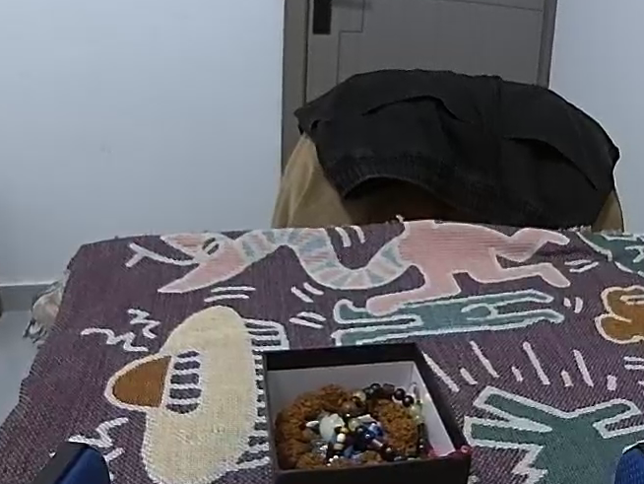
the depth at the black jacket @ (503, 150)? 85.4 cm
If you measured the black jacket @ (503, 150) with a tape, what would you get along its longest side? 48.4 cm
